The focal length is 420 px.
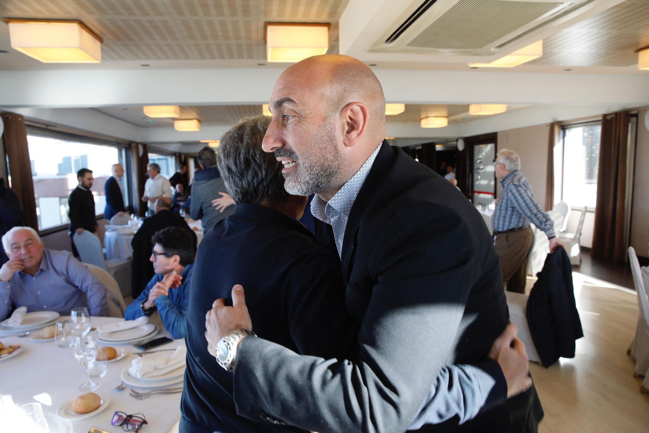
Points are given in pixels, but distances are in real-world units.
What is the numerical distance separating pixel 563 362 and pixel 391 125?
10135 mm

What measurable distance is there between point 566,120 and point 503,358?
9.76 meters

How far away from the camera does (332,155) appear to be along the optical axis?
0.92 meters

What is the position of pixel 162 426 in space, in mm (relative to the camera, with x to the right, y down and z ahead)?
(-558, 721, 1439)

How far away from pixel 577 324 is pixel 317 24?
11.2 ft

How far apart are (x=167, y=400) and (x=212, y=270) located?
0.85 meters

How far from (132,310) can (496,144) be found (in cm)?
1121

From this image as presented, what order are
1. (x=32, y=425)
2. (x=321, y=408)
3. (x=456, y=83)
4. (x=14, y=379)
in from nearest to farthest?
1. (x=321, y=408)
2. (x=32, y=425)
3. (x=14, y=379)
4. (x=456, y=83)

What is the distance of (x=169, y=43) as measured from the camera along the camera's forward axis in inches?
170

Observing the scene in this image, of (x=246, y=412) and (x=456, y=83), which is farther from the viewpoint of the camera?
(x=456, y=83)

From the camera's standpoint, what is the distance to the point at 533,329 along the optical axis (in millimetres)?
3502

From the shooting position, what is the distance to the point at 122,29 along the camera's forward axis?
3.85 metres

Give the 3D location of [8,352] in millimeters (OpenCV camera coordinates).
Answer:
(-1563, 672, 2074)

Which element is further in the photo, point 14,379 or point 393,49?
point 393,49

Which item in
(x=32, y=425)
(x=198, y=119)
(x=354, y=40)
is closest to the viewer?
(x=32, y=425)

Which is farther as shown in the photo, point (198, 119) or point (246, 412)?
point (198, 119)

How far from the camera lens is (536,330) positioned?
3488mm

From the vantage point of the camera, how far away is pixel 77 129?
8.14m

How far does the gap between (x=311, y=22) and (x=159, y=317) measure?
2.87 metres

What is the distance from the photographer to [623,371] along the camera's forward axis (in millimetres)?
3520

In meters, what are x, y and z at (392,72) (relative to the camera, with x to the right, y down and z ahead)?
(0.97, -2.05, 5.97)

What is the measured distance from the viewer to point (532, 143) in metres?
10.1

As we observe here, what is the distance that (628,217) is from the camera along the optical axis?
7602mm
